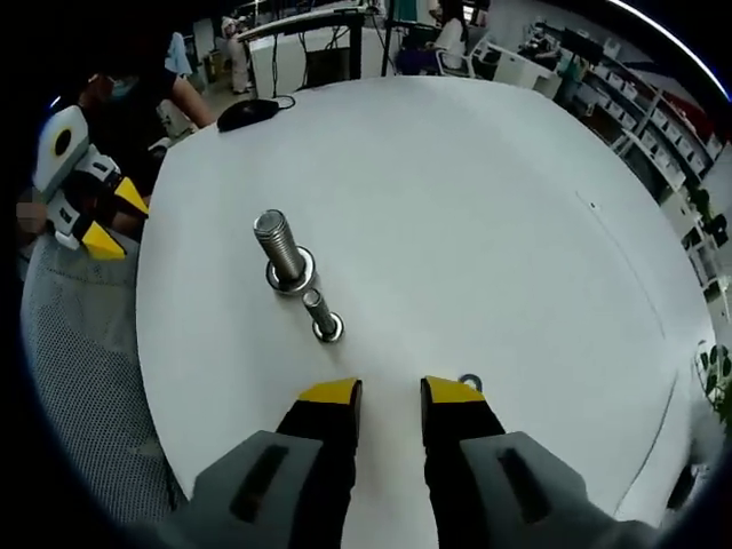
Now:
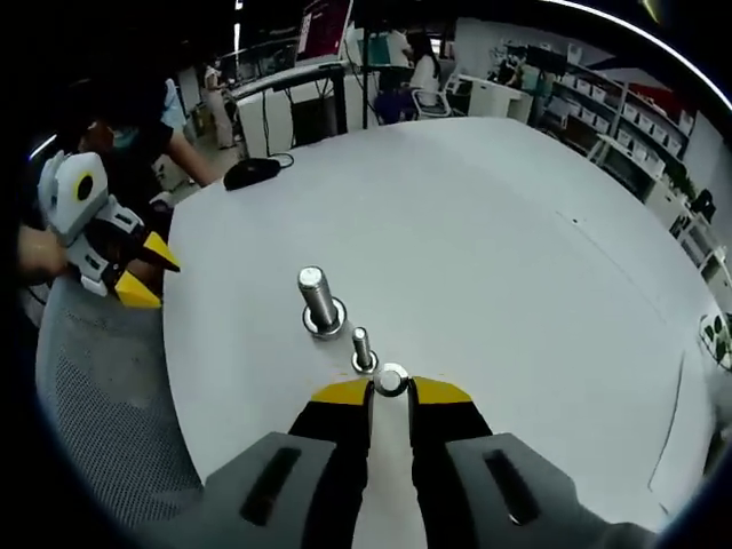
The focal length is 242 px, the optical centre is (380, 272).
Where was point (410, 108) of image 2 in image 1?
[432, 67]
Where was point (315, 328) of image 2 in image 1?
[277, 283]
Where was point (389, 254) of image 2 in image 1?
[380, 206]
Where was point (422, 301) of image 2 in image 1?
[410, 264]
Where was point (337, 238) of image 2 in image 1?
[325, 183]
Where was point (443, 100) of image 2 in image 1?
[468, 64]
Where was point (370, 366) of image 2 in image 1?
[333, 334]
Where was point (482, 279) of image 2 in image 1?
[483, 249]
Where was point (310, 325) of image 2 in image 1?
[274, 279]
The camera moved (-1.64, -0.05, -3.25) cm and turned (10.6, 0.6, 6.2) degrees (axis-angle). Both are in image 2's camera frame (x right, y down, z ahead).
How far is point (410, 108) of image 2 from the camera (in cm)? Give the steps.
In image 1: (432, 67)
Lens distortion: too large to triangulate
Depth by eye: about 185.7 cm
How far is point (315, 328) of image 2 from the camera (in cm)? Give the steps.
In image 1: (277, 283)
Lens distortion: small
With the camera's turn undone = (277, 283) rotated by (-10.6, -0.6, -6.2) degrees = (275, 341)
Parallax in x = 275 - 315 = -40 px
Pixels from centre = 275 - 380 = -105 px
Depth = (focal length * move right - pixels from centre * move ahead) / parallax = (242 * (-1.64) - (-105) * (-3.25)) / (-40) = (-396.88 - 341.25) / (-40) = -738.13 / (-40) = 18.5 cm
